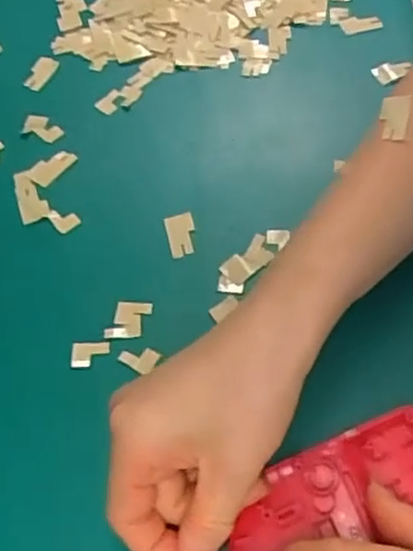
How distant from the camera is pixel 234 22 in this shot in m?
0.47

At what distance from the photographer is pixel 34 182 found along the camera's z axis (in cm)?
43.0

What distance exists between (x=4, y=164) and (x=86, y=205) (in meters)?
0.06

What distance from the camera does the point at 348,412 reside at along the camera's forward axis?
1.202 ft

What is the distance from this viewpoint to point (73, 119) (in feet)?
1.48

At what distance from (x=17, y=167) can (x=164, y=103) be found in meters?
0.10

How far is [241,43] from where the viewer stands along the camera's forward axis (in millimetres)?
467

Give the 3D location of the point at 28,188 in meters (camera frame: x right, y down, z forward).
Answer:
(-0.104, -0.052, 0.425)

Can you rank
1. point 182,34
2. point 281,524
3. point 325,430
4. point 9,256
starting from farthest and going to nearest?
point 182,34 → point 9,256 → point 325,430 → point 281,524

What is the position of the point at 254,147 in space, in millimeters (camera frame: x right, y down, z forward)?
(31, -83, 453)

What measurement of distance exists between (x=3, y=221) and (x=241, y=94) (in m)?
0.17

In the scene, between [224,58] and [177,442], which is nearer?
[177,442]

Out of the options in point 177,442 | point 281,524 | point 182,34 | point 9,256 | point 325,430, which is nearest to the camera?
point 177,442

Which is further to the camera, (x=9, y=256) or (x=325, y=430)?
(x=9, y=256)

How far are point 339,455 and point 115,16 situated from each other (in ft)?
1.10

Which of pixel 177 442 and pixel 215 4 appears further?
pixel 215 4

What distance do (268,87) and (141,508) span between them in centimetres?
27.8

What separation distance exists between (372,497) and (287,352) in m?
0.07

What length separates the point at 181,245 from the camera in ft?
1.30

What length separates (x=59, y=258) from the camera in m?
0.44

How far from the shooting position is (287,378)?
289mm

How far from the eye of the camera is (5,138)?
45.0 centimetres

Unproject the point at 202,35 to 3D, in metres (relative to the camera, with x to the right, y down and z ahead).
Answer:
(-0.003, -0.162, 0.470)
